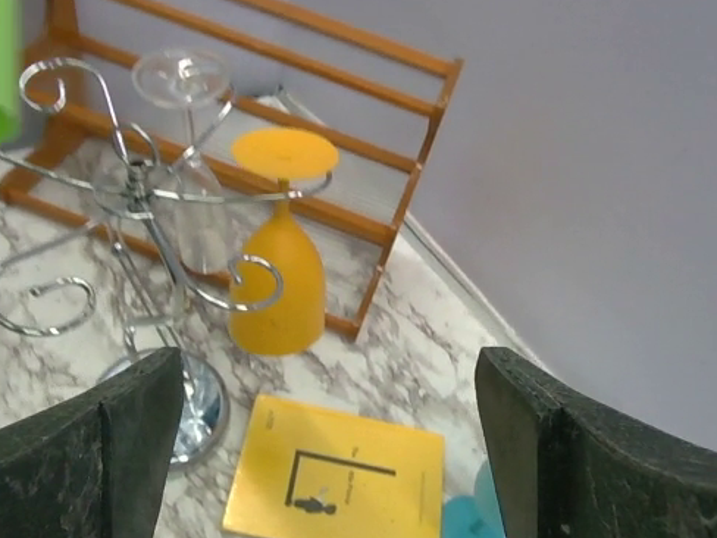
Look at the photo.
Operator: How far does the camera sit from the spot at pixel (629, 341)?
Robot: 26.2 inches
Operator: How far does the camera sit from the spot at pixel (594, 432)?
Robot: 3.4 inches
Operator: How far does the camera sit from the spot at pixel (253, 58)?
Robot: 39.1 inches
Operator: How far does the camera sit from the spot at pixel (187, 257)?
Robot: 17.2 inches
